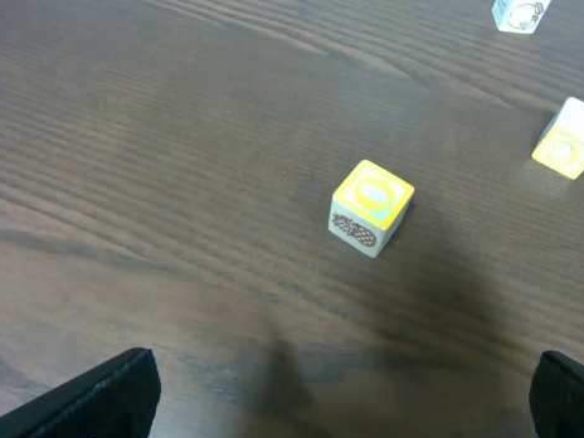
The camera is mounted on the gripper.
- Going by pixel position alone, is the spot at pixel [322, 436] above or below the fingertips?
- The spot at pixel [322, 436] appears below the fingertips in the image.
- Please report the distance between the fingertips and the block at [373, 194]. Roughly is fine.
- 0.11 m in a straight line.
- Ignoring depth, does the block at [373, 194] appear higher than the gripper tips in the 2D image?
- Yes.
